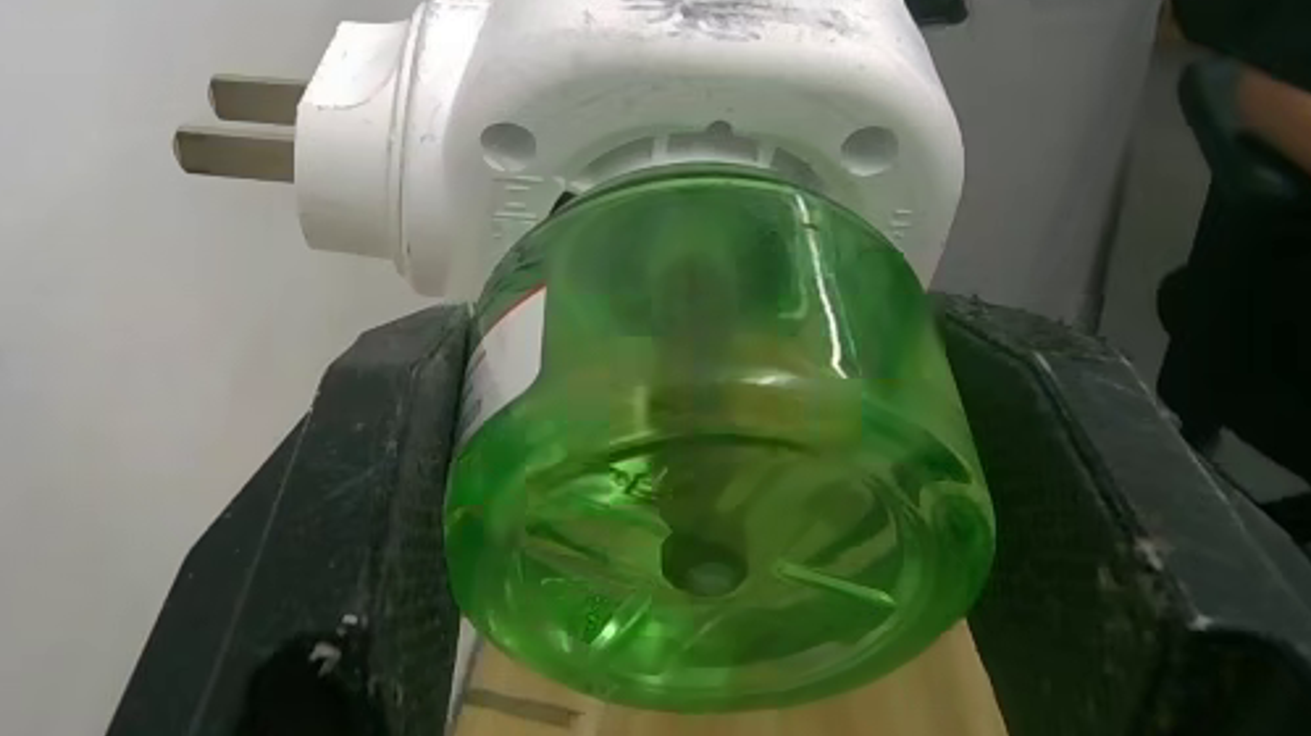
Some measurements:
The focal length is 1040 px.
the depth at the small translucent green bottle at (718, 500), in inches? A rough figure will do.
3 in

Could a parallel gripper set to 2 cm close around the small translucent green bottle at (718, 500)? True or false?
False

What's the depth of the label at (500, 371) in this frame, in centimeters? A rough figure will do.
8 cm

